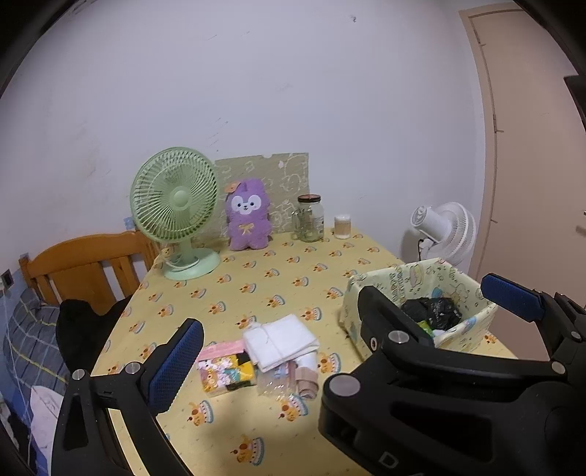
Operator: From the camera's point of view, how much farther is the small cup at 342,227 than the spot at pixel 210,409? Tell me briefly.
Robot: Close to 49.2 cm.
Operator: What's the distance from my viewpoint to the spot at pixel 242,365? Tell me briefly.
Robot: The camera is 26.6 cm from the spot at pixel 242,365.
Operator: Find the distance between the spot at pixel 137,260 and the camera. Tell me briefly.
Robot: 69.4 cm, roughly.
